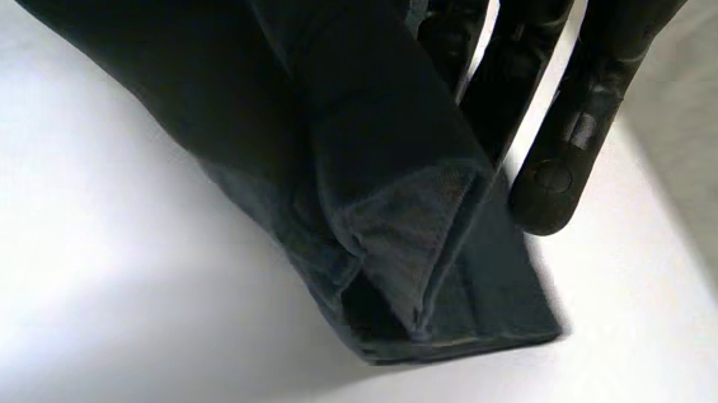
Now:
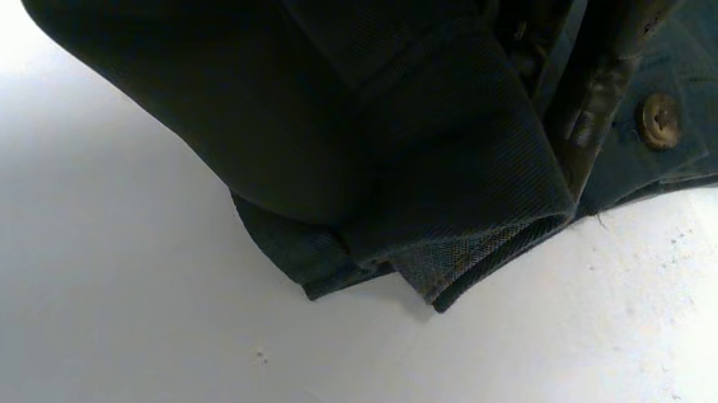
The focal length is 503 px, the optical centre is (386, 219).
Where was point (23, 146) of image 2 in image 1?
out of view
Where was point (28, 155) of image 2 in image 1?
out of view
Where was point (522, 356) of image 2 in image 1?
out of view
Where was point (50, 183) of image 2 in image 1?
out of view
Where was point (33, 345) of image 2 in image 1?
out of view
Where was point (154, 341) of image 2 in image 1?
out of view
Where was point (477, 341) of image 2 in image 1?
out of view
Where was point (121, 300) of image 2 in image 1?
out of view
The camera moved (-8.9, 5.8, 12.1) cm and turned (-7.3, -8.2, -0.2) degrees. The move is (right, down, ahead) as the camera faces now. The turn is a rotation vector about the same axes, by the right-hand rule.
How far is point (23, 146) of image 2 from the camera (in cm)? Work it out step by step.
In image 1: out of view, so can't triangulate
Depth ~ 12.0 cm
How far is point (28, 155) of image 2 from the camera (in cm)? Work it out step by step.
In image 1: out of view, so can't triangulate
Depth ~ 11.9 cm
